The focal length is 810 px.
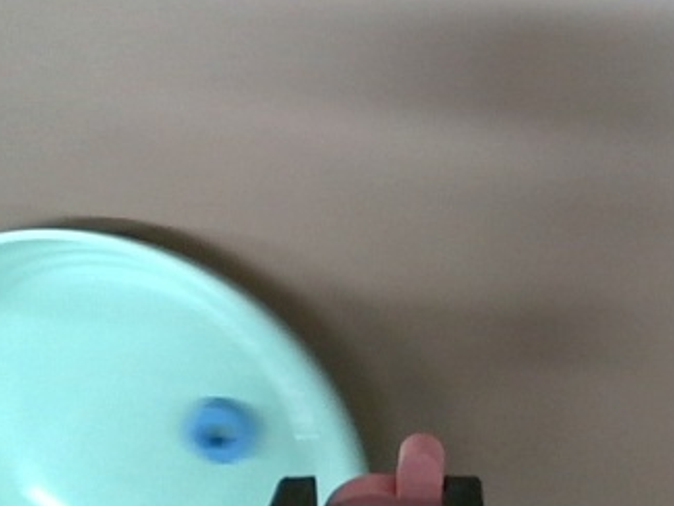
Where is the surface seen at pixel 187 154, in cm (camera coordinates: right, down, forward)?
(-5.0, -3.4, 28.1)

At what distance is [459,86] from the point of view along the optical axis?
25.0cm

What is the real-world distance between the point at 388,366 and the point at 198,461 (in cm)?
8.6

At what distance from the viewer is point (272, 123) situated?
0.886 ft

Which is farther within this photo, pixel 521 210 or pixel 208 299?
pixel 208 299

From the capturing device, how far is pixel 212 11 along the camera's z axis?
0.26 meters

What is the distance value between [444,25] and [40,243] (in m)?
0.15

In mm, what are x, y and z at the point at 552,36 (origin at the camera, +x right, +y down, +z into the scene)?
(66, -66, 238)

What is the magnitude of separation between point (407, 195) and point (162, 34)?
3.80 inches

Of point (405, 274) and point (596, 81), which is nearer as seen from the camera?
point (596, 81)

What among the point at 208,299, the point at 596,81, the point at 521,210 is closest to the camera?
the point at 596,81

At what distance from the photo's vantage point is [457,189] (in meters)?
0.26

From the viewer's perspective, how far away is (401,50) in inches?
9.88

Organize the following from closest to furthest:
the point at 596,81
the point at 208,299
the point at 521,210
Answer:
the point at 596,81 < the point at 521,210 < the point at 208,299

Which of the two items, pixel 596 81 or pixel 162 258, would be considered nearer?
pixel 596 81

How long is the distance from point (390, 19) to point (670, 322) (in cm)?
13.6

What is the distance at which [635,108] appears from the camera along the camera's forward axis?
0.783 feet

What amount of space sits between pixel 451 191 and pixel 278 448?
0.12 meters

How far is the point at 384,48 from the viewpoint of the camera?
25.2cm

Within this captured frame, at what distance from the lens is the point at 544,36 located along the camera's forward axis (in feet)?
0.78

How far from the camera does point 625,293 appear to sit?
260mm

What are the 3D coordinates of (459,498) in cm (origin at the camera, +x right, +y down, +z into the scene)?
(2.3, 4.6, 15.0)

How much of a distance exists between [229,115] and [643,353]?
162mm
